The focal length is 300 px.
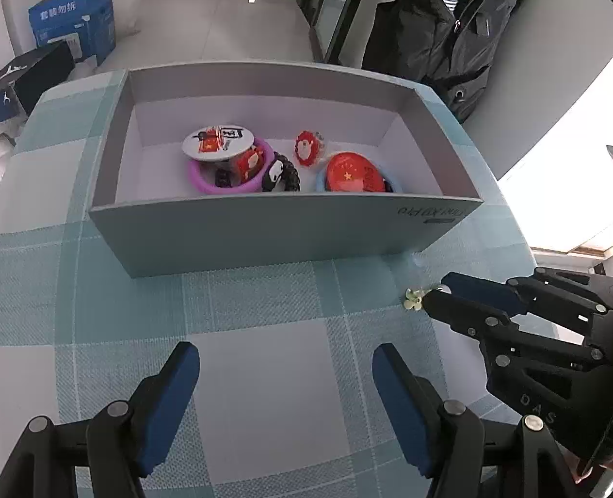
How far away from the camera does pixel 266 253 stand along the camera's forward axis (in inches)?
5.59

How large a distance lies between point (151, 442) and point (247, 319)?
3.38 inches

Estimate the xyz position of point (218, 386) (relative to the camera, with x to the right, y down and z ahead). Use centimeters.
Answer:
(-4.0, 6.3, 12.3)

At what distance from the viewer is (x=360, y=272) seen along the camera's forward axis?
0.171m

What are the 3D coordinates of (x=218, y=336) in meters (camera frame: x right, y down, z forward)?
(-0.042, 0.042, 0.134)

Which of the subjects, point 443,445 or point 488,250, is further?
point 488,250

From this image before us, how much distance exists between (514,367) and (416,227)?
86 mm

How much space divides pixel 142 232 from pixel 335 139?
0.514 ft

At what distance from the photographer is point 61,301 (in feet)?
0.375

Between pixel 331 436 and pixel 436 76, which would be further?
pixel 436 76

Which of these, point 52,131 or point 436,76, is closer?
point 52,131

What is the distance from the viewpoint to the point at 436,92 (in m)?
0.396

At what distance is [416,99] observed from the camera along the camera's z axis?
17.4 centimetres

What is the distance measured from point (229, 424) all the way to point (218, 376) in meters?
0.024

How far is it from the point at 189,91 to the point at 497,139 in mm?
483

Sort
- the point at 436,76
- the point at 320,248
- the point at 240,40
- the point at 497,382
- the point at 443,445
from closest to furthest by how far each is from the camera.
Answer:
the point at 443,445
the point at 497,382
the point at 320,248
the point at 436,76
the point at 240,40

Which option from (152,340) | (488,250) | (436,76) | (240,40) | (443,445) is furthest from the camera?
(240,40)

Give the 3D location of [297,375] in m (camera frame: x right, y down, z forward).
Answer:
(-0.004, 0.061, 0.136)

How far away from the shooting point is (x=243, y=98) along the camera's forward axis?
6.32 inches

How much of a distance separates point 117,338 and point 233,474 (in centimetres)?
8.6

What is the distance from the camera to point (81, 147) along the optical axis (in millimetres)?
158

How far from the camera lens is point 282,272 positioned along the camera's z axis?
0.517 ft

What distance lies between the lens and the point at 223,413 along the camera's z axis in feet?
0.386
